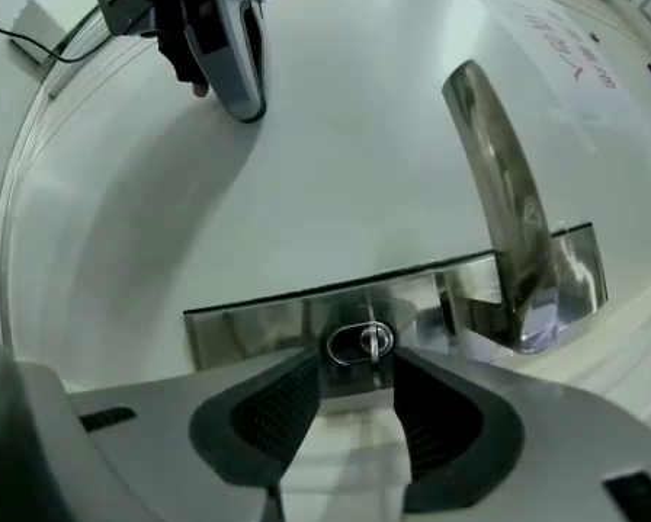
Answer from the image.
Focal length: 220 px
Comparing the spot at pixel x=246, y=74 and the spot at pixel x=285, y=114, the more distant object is the spot at pixel x=285, y=114.
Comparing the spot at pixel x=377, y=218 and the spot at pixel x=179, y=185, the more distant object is the spot at pixel x=179, y=185.
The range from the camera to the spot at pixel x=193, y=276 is 166 mm.
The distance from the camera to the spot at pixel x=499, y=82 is 130 mm.
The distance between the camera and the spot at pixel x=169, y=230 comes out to 173 mm.
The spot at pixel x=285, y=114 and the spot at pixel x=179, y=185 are 112 mm apart.
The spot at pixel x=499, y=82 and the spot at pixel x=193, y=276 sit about 324 mm from each other.
